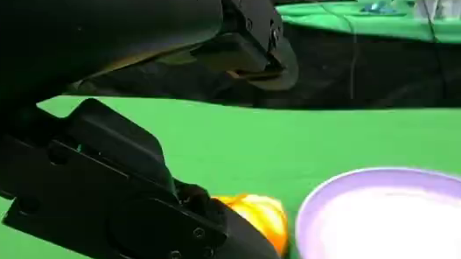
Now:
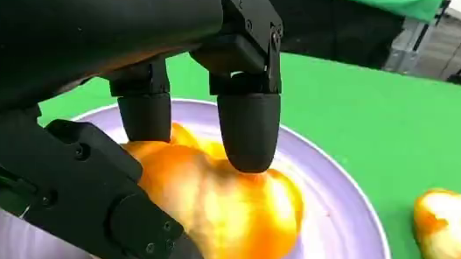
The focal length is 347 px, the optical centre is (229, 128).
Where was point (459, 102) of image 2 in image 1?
out of view
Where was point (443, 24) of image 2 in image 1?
out of view
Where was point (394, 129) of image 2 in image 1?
out of view
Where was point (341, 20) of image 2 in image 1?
[448, 64]
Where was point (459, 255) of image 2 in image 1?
out of view
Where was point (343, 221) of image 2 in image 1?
out of view
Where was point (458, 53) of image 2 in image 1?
out of view
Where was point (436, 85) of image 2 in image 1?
out of view
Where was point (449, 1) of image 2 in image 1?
out of view
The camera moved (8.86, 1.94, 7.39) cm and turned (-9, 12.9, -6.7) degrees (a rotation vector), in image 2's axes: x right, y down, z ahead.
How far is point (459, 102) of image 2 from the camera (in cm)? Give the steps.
In image 1: out of view, so can't triangulate
Estimated depth ≈ 44.5 cm
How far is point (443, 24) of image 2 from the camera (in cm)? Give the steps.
In image 1: out of view, so can't triangulate
Estimated depth ≈ 82.6 cm
